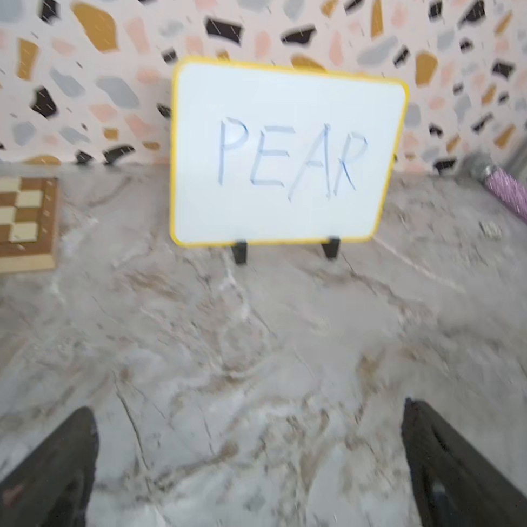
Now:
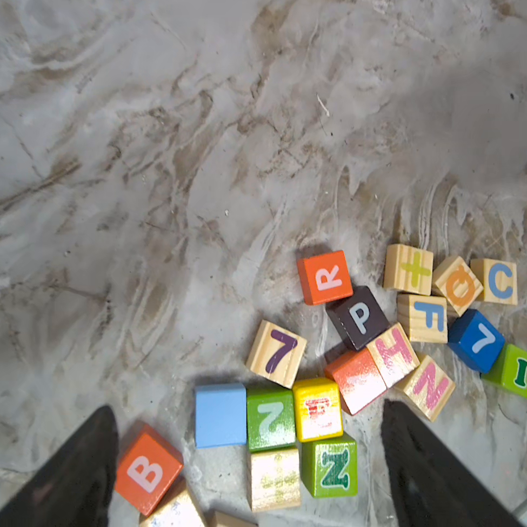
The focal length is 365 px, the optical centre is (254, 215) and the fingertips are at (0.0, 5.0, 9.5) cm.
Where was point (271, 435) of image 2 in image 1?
out of view
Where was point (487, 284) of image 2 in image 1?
out of view
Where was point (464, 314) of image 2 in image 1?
out of view
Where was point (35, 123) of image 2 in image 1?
[216, 412]
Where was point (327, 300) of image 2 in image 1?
out of view
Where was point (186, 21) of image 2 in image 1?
[314, 358]
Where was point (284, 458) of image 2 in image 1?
out of view
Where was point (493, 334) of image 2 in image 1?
out of view
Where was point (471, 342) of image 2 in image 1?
out of view
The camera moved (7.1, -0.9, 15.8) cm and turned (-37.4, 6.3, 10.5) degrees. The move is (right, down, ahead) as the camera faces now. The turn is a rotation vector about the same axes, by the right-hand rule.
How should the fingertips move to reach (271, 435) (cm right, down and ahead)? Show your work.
Same point in image 1: out of view, so can't triangulate
Depth ≈ 21.8 cm
Right of the camera ≈ 1.1 cm
Down from the camera ≈ 12.3 cm
From the fingertips = (right, down, depth) - fingertips = (1.1, 12.3, 21.8) - (0.0, 5.0, 9.5) = (1.1, 7.3, 12.3) cm
If I closed now, would that point be between the fingertips? no
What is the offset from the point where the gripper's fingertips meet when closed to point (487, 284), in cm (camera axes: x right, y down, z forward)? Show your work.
Same point in image 1: out of view, so can't triangulate
Depth ≈ 27.1 cm
Right of the camera ≈ 17.4 cm
Down from the camera ≈ 4.8 cm
From the fingertips = (right, down, depth) - fingertips = (17.4, 4.8, 27.1) - (0.0, 5.0, 9.5) = (17.4, -0.2, 17.6) cm
If I closed now, would that point be between the fingertips? no
